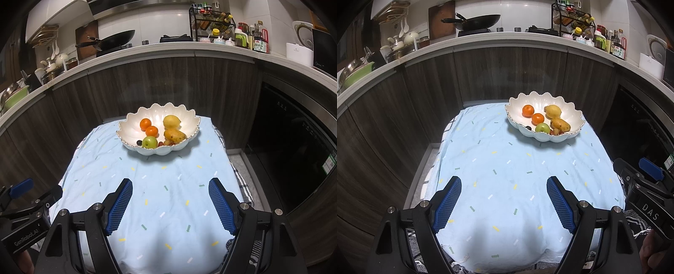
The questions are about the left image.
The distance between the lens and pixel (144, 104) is 69.6 cm.
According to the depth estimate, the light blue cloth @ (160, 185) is 31.7 cm from the camera.
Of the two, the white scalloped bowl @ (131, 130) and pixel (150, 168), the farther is the white scalloped bowl @ (131, 130).
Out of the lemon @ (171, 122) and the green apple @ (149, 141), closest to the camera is the green apple.
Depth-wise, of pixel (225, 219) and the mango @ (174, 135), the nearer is pixel (225, 219).
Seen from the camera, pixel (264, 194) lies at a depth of 63.1 cm.
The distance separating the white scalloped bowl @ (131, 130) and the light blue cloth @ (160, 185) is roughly 25.5 cm.
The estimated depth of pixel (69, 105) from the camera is 64.7 cm.
